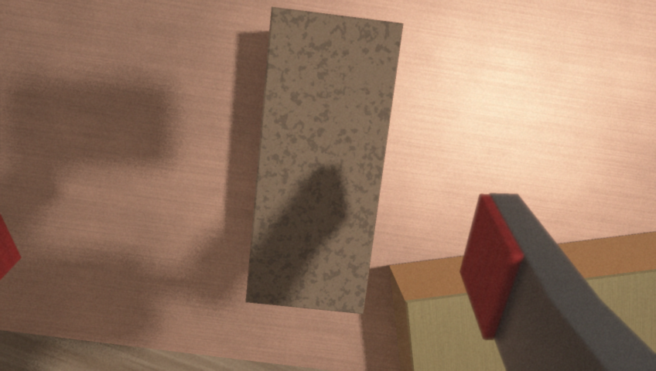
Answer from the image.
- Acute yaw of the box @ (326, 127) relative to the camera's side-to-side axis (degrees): 83
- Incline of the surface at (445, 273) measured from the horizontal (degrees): 90
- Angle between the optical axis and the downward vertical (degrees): 10
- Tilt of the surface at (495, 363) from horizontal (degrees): 0
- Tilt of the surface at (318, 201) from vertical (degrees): 90
